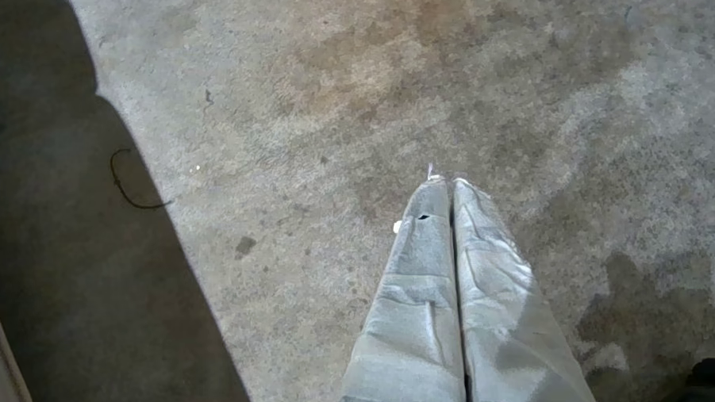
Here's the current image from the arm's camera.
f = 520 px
Query: depth from camera for pixel (533, 223)
In mm, please. Format: JSON
Result: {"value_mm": 602}
Query: What distance separates pixel (235, 329) from the camera in mm? Format: JSON
Result: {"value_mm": 622}
Query: Taking depth into account, what's the distance between pixel (10, 134) and pixel (697, 333) in mm? Format: JSON
Result: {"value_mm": 882}
Query: What's the range from the camera to pixel (634, 250) in mm? Format: JSON
Result: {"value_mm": 584}
Query: Depth of pixel (10, 134) from the viewer in mm? Format: JSON
Result: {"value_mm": 692}
Query: How far from the camera would you say pixel (697, 333) is in mm? Format: JSON
Result: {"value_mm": 562}
Query: What is the distance between the camera and pixel (319, 189) in mm? Format: JSON
Result: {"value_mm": 637}
Query: Range to pixel (158, 168) in mm? Format: JSON
Result: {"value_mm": 664}
